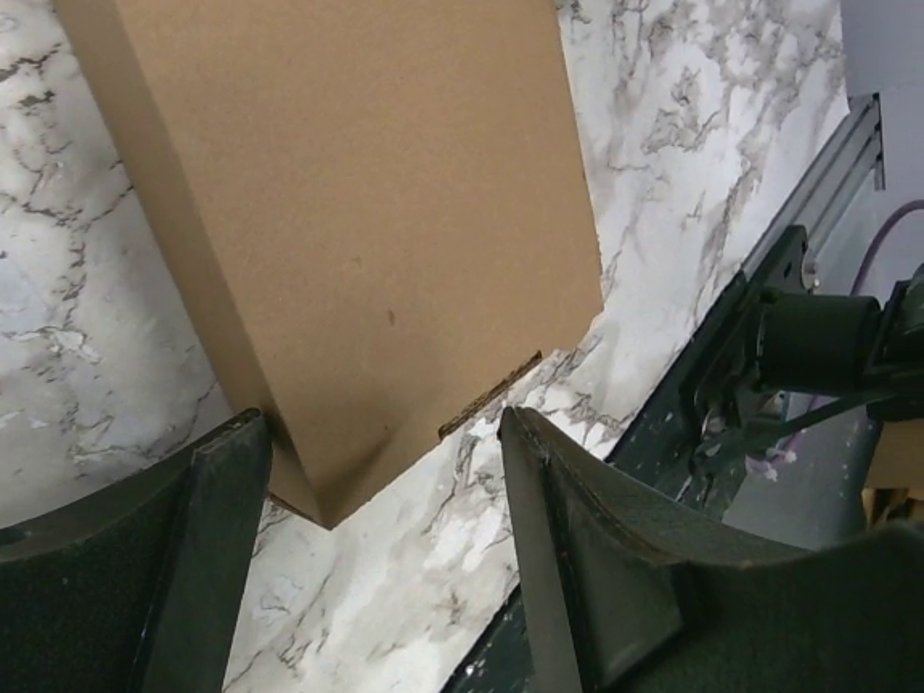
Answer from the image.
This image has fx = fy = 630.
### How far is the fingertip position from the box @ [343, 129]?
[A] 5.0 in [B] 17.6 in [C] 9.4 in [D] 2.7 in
[D] 2.7 in

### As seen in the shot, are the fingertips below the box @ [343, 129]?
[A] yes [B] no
[A] yes

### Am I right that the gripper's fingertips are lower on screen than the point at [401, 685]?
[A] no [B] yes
[A] no

